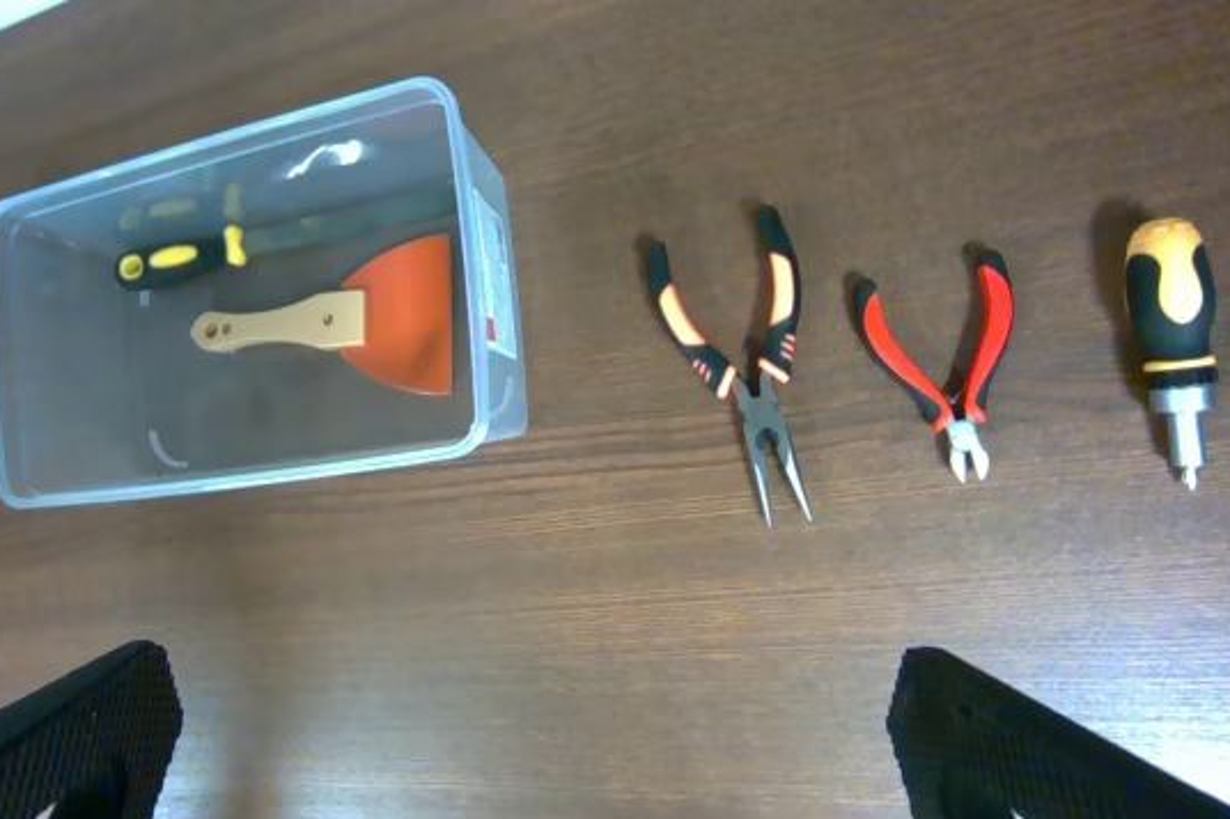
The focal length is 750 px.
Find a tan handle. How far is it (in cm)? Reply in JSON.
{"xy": [322, 322], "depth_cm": 46.1}
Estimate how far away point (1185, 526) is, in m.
0.338
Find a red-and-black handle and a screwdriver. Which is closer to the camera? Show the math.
Red-and-black handle: at (710, 363), depth ≈ 39.2 cm
Screwdriver: at (1169, 271), depth ≈ 32.0 cm
Depths: 32.0 < 39.2
Closer to the camera: screwdriver
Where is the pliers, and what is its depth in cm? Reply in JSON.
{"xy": [765, 427], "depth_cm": 38.7}
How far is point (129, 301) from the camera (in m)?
0.536
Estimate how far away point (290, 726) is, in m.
0.479
